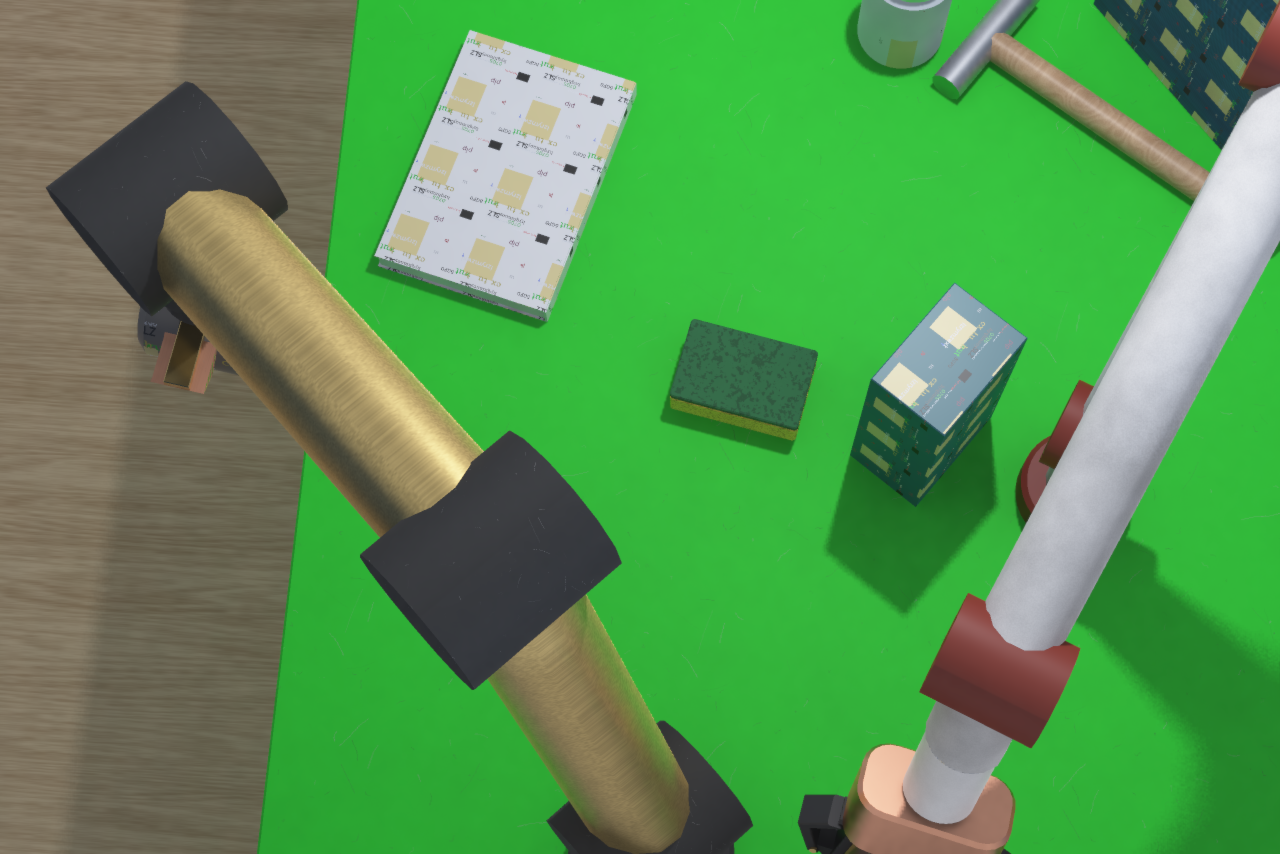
Input: Estimate the actual length of the book at (507, 175). A rough figure will do.
Output: 0.2 metres
Input: Please estimate the real-world length of the sponge at (743, 379), taking its longest visible dimension. A rough figure will do.
Output: 0.1 metres
Input: Distance from camera: which is greater, the hammer at (1061, 94) or the box at (935, 393)?
Output: the hammer
